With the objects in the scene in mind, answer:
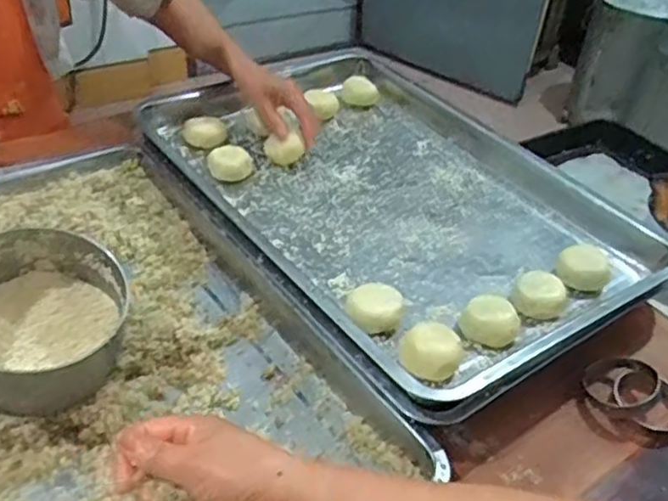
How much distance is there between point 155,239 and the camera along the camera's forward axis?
751 mm

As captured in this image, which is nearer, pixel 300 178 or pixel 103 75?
pixel 300 178

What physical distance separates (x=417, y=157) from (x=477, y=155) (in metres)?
0.080

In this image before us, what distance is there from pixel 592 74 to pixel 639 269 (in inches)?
65.92

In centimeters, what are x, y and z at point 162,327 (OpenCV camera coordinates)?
(-16.0, 7.2, 62.5)

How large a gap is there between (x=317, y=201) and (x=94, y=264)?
28.3 cm

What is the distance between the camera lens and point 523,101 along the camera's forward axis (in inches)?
91.11

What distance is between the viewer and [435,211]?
795 millimetres

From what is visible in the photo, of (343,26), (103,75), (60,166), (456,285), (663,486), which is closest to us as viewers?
(663,486)

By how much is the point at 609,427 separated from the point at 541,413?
6.4cm

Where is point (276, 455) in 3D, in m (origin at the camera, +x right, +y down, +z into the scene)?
(-0.037, 0.131, 0.425)

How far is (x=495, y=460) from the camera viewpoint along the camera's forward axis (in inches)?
22.67

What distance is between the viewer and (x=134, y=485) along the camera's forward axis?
424 millimetres

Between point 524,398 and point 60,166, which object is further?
point 60,166

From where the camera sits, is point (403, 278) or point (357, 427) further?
point (403, 278)

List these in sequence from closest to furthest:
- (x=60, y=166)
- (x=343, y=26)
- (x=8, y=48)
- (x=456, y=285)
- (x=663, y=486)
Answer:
(x=663, y=486) → (x=456, y=285) → (x=60, y=166) → (x=8, y=48) → (x=343, y=26)

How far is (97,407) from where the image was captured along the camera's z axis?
1.831 feet

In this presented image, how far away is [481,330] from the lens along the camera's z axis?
0.618 m

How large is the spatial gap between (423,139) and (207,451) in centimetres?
59.6

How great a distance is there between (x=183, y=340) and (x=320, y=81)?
56.5cm

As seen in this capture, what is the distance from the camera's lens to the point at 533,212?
795mm

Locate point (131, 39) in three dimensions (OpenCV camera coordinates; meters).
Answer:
(-0.648, -0.674, 2.148)

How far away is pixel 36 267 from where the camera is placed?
0.606 meters
